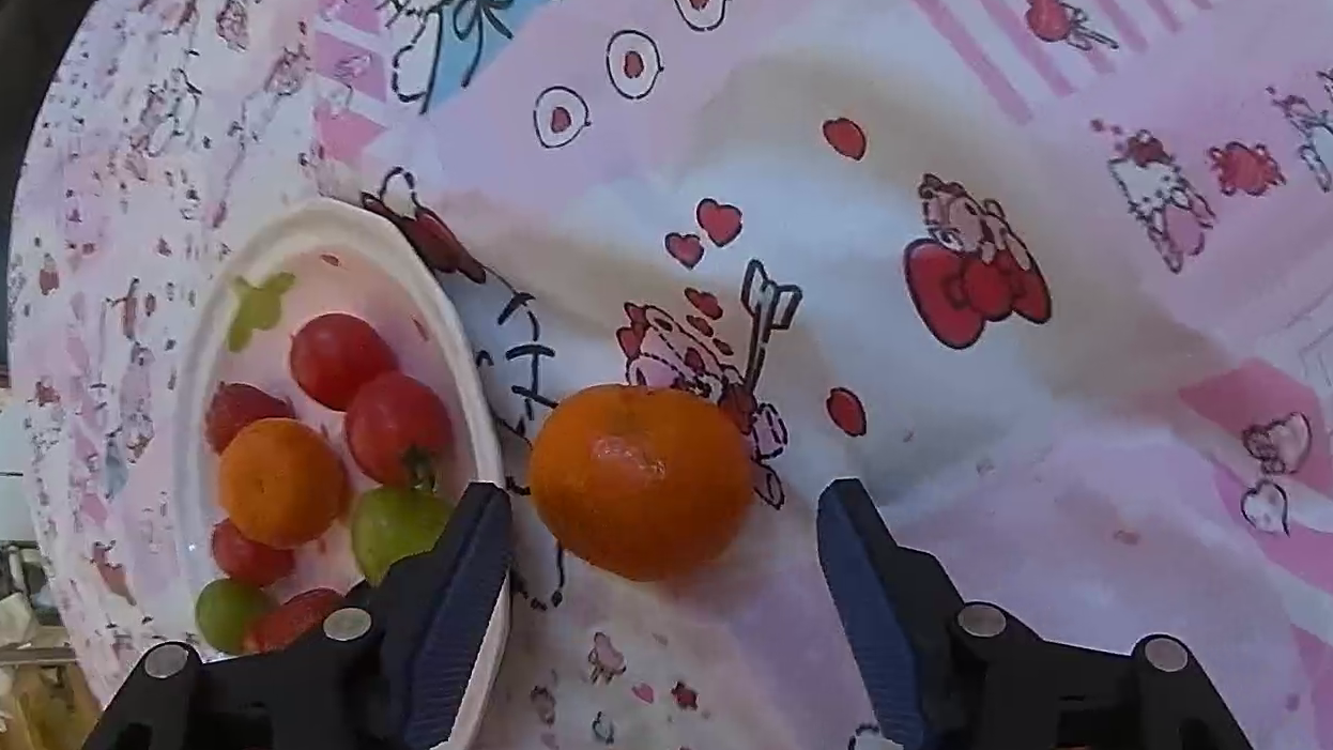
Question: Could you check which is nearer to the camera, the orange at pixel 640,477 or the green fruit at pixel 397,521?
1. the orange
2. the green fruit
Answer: 1

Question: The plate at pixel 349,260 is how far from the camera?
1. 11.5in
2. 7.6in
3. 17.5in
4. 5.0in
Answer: 2

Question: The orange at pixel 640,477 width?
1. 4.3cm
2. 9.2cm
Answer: 1

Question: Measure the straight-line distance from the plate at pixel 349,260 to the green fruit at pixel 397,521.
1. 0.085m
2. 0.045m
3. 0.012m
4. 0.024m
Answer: 1

